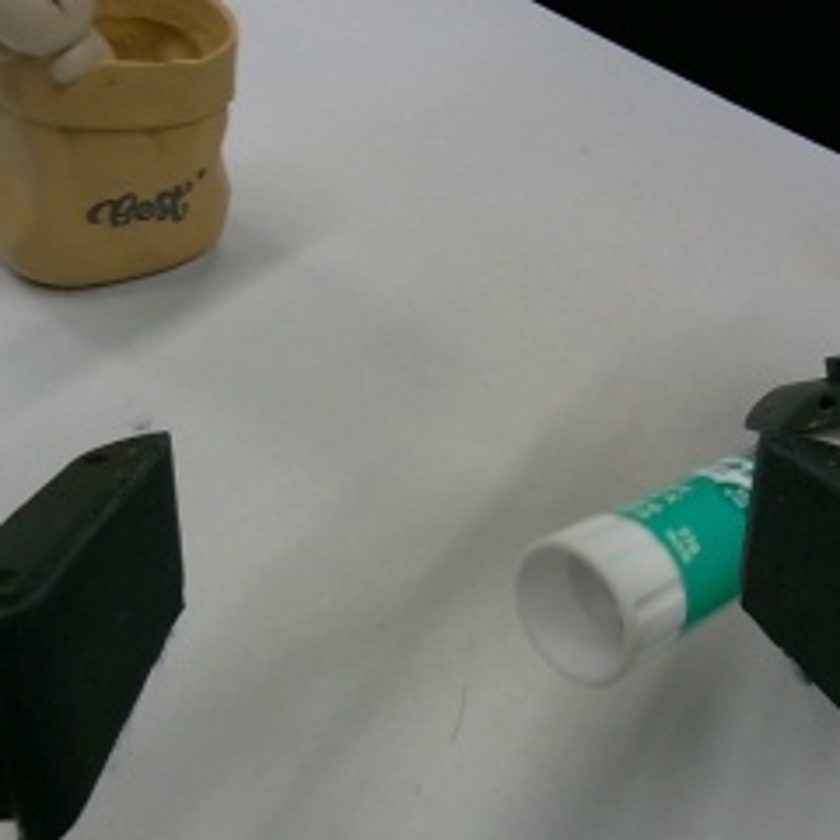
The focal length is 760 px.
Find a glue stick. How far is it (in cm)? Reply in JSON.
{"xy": [631, 572], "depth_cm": 12.2}
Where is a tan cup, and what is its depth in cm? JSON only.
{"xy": [96, 169], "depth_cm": 21.9}
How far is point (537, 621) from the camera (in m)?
0.137
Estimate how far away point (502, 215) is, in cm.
34.3
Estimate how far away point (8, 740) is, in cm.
6.6
